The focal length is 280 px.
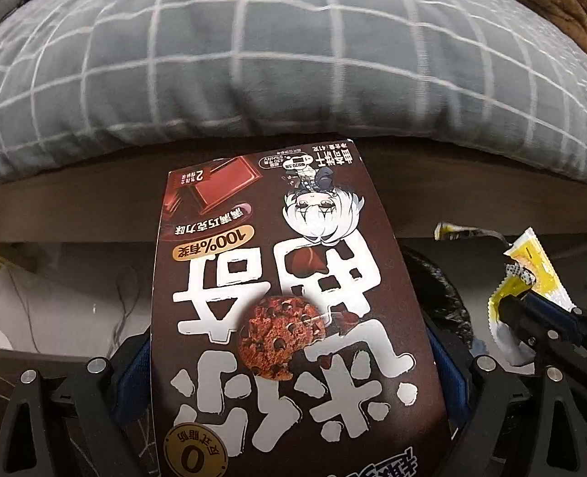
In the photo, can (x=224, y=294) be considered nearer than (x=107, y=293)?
Yes

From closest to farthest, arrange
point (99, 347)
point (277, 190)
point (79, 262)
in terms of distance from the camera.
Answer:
point (277, 190)
point (99, 347)
point (79, 262)

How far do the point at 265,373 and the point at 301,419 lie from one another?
1.6cm

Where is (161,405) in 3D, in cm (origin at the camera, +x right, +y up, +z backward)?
(-3.9, -5.0, -6.6)

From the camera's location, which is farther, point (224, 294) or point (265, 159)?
point (265, 159)

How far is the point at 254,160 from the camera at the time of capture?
0.383 ft

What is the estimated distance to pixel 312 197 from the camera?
0.105 m

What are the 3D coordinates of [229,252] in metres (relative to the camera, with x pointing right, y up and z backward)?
(-0.022, -0.005, -0.095)

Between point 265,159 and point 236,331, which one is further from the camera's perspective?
point 265,159

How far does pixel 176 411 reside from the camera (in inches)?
2.57

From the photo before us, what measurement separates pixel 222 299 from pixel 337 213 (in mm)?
50

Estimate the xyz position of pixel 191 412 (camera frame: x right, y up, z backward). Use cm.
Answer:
(-2.9, -5.0, -6.5)

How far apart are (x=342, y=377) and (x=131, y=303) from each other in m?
0.588

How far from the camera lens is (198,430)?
62 millimetres

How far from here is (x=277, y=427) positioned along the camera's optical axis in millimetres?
61

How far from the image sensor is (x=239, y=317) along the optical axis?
82 mm

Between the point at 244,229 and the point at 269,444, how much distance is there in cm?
7.1

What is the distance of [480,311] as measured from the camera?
0.489m

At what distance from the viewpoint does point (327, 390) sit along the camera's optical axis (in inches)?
2.59

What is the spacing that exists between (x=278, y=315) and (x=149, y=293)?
0.549m

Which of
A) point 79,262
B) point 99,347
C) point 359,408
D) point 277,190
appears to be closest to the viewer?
point 359,408

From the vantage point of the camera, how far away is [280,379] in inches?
2.71

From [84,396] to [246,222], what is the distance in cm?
8.0
